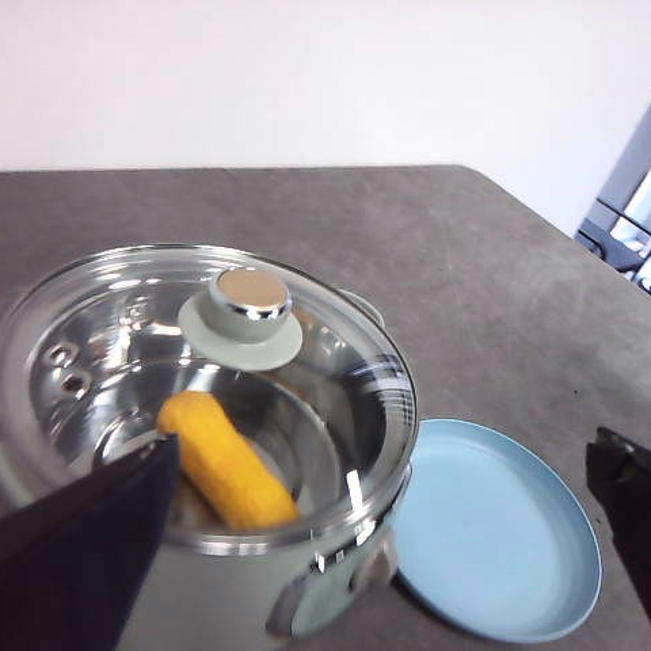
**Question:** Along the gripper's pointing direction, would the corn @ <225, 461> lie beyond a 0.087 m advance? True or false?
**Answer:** true

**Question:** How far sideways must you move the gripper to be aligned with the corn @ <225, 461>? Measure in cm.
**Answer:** 9.6 cm to the left

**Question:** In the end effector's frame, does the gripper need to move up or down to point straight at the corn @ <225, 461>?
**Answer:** down

